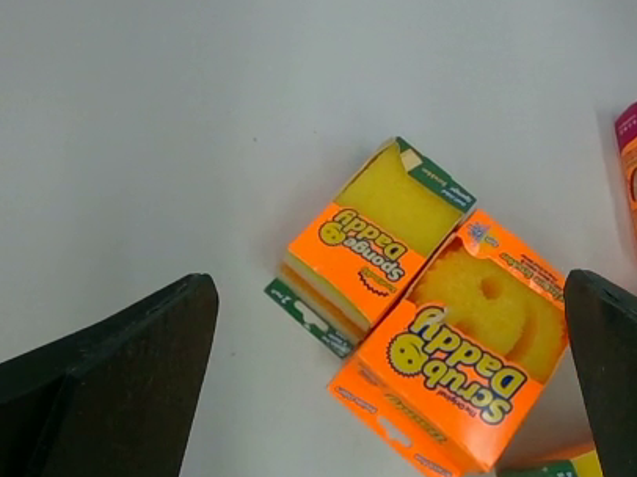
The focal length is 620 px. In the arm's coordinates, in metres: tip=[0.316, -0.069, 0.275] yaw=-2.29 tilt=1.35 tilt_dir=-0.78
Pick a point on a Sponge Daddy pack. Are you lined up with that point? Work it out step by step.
Sponge Daddy pack: at (451, 372)
Going straight down, the gripper lands at: (283, 426)
Offset right in the picture ≈ 0.094 m
Offset up in the picture ≈ 0.029 m
Picture right, in the arm's axes = (cos(yaw), sin(yaw)) = (cos(-2.29), sin(-2.29)) = (-0.659, -0.752)
Picture up, in the arm's axes = (-sin(yaw), cos(yaw)) = (0.752, -0.659)
Move = offset right · picture right + offset up · picture up = 0.094 · (-0.659, -0.752) + 0.029 · (0.752, -0.659) = (-0.040, -0.090) m
Goal = tip + move = (0.316, -0.069) + (-0.040, -0.090) = (0.276, -0.159) m
Length of the move = √((-0.040)² + (-0.090)²) = 0.098 m
Lined up (within 0.02 m)? 0.098 ≥ 0.02, so no
